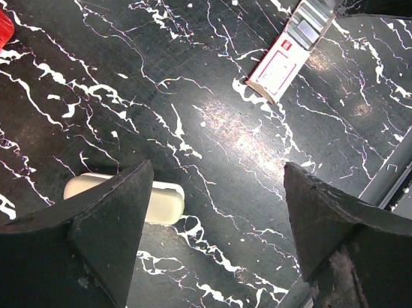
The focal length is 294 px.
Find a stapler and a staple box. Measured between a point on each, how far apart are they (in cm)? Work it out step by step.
Stapler: at (165, 205), depth ≈ 25.0 cm
Staple box: at (283, 72), depth ≈ 31.2 cm
Difference across the image ≈ 17.0 cm
Depth difference = 31.2 − 25.0 = 6.2 cm
Distance = √(difference across the image² + depth difference²) = √(17.0² + 6.2²) = 18.1 cm
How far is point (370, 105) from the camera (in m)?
0.34
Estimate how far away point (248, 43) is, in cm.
31.9
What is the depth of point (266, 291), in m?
0.32
